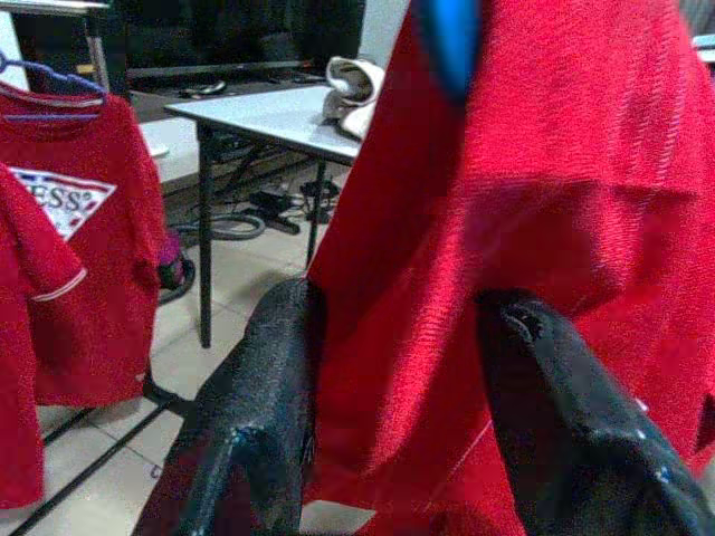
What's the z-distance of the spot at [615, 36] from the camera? 81 mm
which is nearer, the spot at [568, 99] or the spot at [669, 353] the spot at [568, 99]
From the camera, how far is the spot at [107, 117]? 710 mm
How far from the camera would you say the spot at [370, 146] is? 84 mm
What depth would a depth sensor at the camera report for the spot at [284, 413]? 61 mm
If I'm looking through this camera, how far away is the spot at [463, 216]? 73 mm
